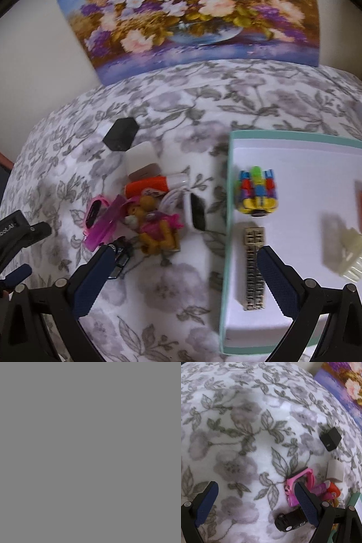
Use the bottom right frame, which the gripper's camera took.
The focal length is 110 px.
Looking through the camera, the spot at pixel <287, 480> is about 17.3 cm away.
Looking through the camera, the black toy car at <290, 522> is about 13.6 cm away.
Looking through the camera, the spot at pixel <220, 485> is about 15.0 cm away.
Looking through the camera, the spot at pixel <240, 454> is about 17.4 cm away.
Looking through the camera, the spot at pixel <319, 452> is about 21.8 cm away.
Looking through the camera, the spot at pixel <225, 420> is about 18.4 cm away.
